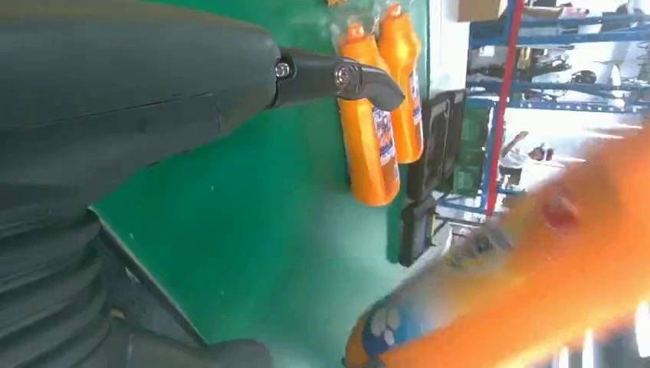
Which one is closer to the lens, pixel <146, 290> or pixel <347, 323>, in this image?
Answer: pixel <146, 290>
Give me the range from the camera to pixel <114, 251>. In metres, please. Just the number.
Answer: 0.245
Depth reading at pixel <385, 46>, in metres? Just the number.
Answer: 0.499
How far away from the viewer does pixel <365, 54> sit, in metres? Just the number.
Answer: 0.416
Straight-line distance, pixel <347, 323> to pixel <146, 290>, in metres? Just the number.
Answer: 0.526
